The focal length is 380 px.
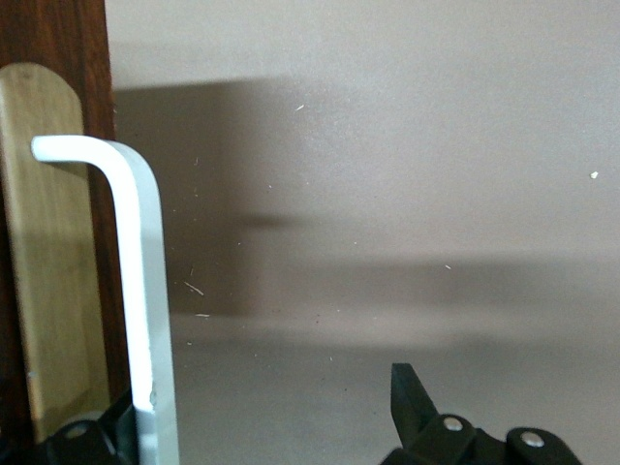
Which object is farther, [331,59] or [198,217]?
[198,217]

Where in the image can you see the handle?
[146,292]

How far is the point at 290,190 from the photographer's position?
256 millimetres

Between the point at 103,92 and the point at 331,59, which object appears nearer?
the point at 103,92

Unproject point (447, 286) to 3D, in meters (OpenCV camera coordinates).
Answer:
(0.089, 0.033, 0.248)

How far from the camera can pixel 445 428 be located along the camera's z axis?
0.093 meters

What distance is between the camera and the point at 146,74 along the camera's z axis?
26.1cm

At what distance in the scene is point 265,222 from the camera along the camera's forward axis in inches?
10.32

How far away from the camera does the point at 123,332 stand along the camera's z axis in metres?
0.150

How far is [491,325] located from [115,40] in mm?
324

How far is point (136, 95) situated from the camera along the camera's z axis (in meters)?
0.264

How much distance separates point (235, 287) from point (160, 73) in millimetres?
159

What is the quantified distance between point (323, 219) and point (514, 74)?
0.147 m

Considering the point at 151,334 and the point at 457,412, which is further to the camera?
the point at 457,412

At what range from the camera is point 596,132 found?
22.1 cm

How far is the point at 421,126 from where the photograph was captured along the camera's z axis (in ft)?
0.776

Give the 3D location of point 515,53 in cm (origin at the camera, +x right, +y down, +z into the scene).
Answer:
(12.1, -10.9, 22.2)

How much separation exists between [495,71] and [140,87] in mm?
235
